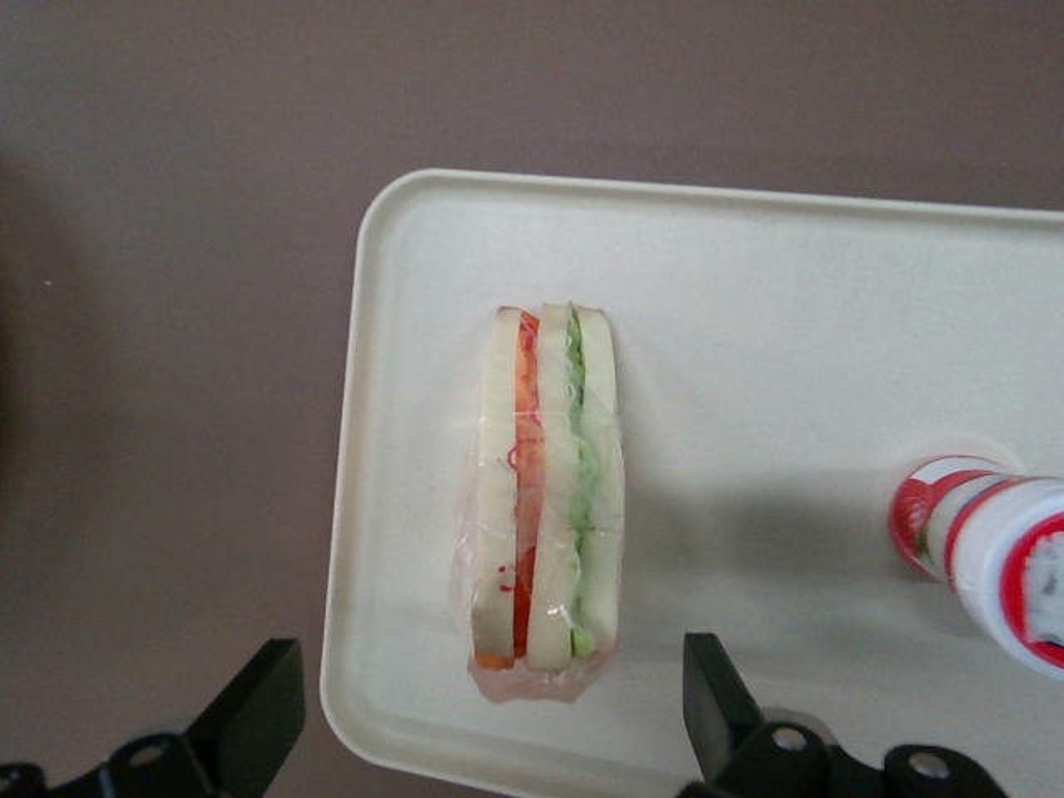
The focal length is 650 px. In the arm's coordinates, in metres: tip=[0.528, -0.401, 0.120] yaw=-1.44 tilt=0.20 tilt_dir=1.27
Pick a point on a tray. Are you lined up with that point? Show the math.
Tray: at (815, 344)
Where the gripper would land: (500, 597)
Gap right in the image ≈ 0.105 m
Gap up in the image ≈ 0.069 m
Image right, in the arm's axes = (cos(yaw), sin(yaw)) = (cos(-1.44), sin(-1.44)) = (0.130, -0.991)
Image up, in the arm's axes = (-sin(yaw), cos(yaw)) = (0.991, 0.130)
Move = gap right × image right + gap up × image up = 0.105 × (0.130, -0.991) + 0.069 × (0.991, 0.130) = (0.082, -0.095) m
New position = tip + move = (0.528, -0.401) + (0.082, -0.095) = (0.610, -0.496) m
Length of the move = √(0.082² + (-0.095)²) = 0.125 m
Lined up (within 0.02 m)? 0.125 ≥ 0.02, so no
